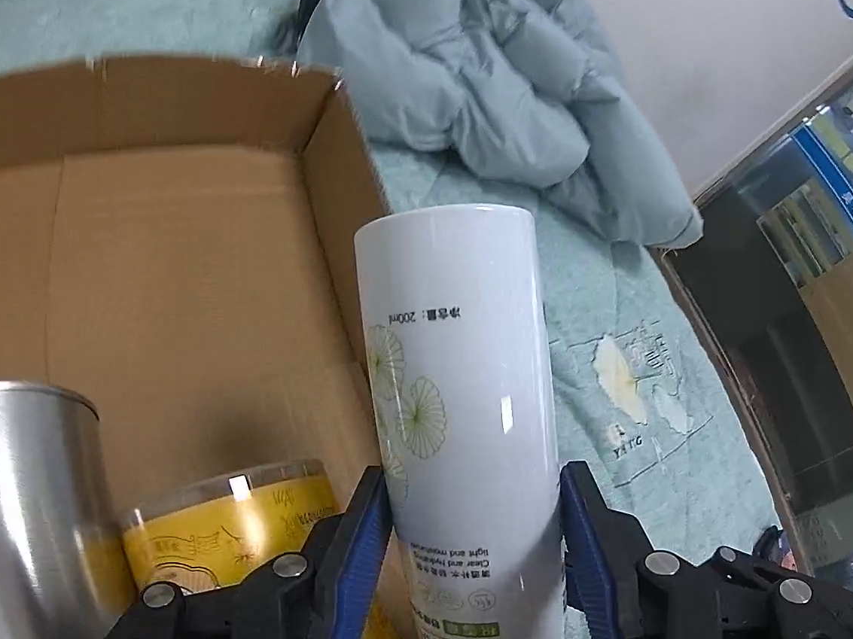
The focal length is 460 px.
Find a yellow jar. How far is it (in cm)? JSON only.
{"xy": [236, 533], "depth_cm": 11.2}
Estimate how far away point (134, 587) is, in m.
0.104
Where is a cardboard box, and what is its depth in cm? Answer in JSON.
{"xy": [191, 254], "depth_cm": 21.8}
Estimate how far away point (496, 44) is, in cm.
34.8
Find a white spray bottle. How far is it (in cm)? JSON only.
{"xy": [458, 405], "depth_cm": 9.5}
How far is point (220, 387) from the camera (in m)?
0.202
